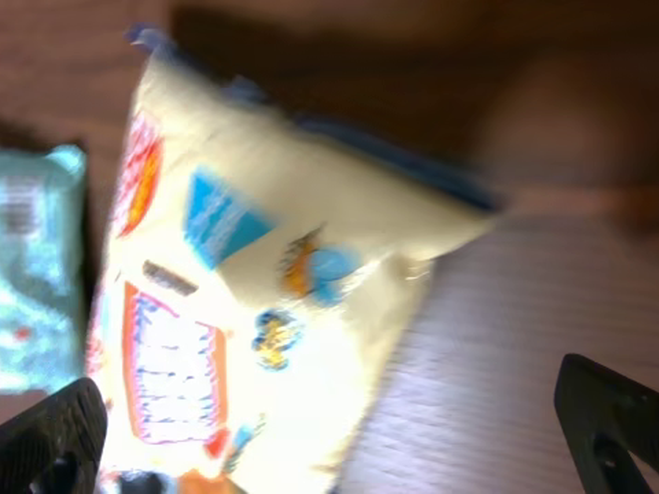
Q: Turned upside down by a half turn, would the image show the barcode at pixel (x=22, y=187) in its right half? Format: JSON
A: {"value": "yes"}
Q: Which side edge of the image, left or right, would the barcode reach if pushed sideways along the longest route out? Format: JSON
A: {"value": "right"}
